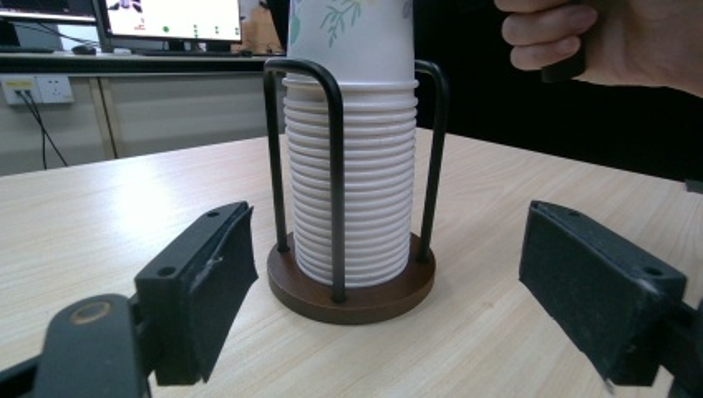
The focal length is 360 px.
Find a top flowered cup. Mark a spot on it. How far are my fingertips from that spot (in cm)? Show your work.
Where the fingertips would meet: pixel (382, 223), depth ≈ 11.4 cm
Top flowered cup: pixel (350, 35), depth ≈ 15.8 cm
Ahead = object depth - fingertip depth = 15.8 - 11.4 = 4.4 cm
Right of the fingertips ≈ -1.0 cm
Down from the fingertips ≈ -8.0 cm
Total distance = √(ahead² + right² + down²) = √(4.4² + (-1.0)² + (-8.0)²) = 9.2 cm
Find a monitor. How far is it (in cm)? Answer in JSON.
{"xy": [179, 22], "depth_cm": 163.0}
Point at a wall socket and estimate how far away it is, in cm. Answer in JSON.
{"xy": [50, 90], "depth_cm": 117.6}
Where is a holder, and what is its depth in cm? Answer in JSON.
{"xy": [332, 304], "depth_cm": 19.0}
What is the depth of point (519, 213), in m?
0.34
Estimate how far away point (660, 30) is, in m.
0.20
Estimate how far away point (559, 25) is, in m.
0.21
